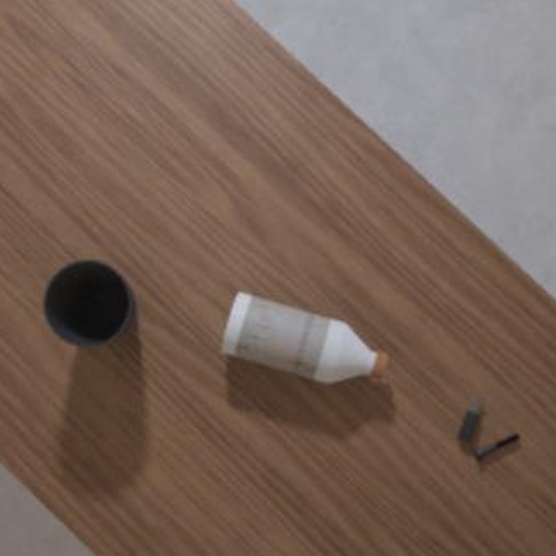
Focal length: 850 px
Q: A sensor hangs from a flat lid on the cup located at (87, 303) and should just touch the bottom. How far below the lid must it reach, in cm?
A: 11.9 cm
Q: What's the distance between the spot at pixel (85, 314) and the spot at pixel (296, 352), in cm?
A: 25.3 cm
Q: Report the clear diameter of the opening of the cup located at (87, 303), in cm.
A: 8.5 cm
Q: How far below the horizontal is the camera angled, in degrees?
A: 84 degrees
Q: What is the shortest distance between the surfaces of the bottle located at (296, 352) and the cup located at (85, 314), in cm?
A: 9.9 cm
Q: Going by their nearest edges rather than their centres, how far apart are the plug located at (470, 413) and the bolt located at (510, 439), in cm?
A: 0.9 cm
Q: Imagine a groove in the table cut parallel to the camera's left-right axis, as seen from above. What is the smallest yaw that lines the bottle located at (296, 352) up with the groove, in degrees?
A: 16 degrees
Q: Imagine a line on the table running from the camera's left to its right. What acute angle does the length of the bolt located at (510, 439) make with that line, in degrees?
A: 24 degrees
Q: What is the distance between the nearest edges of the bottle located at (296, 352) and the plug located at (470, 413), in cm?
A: 11.0 cm
